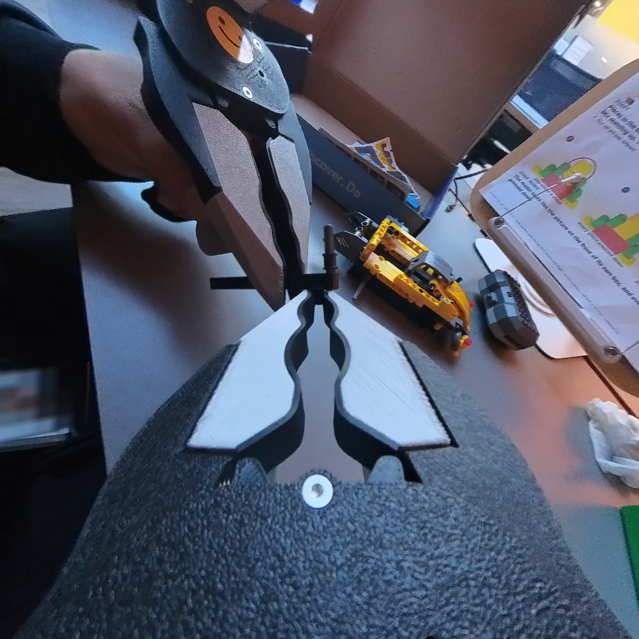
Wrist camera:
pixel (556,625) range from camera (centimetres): 3.7
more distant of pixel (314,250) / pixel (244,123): pixel (314,250)
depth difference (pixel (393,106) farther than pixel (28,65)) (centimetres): 30.5
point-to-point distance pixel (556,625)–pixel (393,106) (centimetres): 57.9
